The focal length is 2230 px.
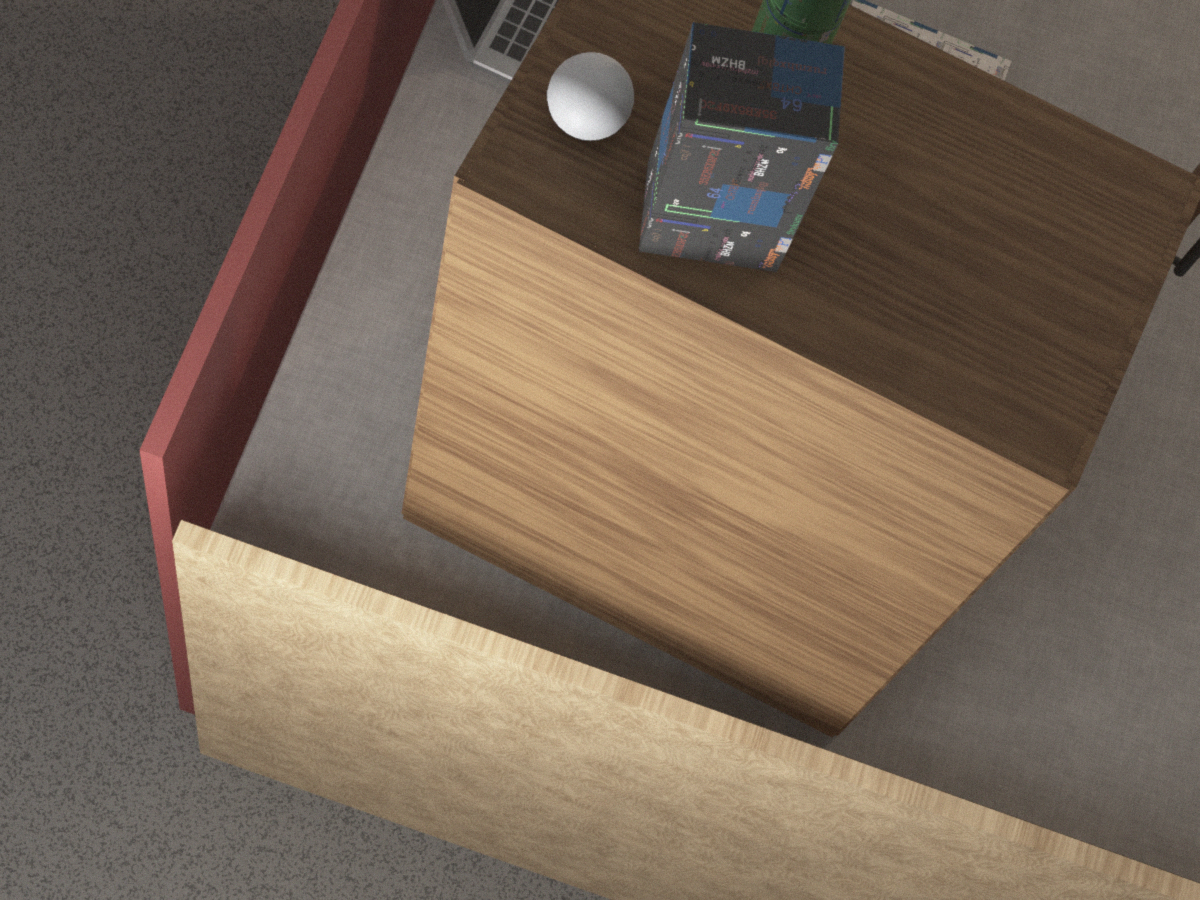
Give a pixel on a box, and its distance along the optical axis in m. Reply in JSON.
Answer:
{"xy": [741, 146], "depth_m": 1.316}

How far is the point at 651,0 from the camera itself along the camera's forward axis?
5.005 ft

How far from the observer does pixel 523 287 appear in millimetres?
1541

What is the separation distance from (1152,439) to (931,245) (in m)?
0.792

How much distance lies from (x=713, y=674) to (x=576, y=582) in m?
0.158

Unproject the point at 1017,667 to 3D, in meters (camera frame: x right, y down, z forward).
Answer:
(0.392, 0.204, 2.091)

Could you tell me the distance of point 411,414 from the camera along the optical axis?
2.101 metres

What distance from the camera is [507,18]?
2257mm

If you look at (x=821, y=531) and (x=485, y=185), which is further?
(x=821, y=531)

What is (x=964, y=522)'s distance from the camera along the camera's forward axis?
1.542 meters

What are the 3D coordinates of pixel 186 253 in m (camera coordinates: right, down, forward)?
(-0.532, -0.253, 2.866)

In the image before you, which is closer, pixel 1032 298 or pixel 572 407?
pixel 1032 298

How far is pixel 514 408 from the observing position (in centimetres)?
172.7

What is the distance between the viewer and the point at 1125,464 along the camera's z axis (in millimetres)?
2184

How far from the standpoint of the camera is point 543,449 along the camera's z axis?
1.771 metres

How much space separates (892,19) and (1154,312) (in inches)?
16.03

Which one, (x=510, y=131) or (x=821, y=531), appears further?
(x=821, y=531)

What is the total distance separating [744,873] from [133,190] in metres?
1.222
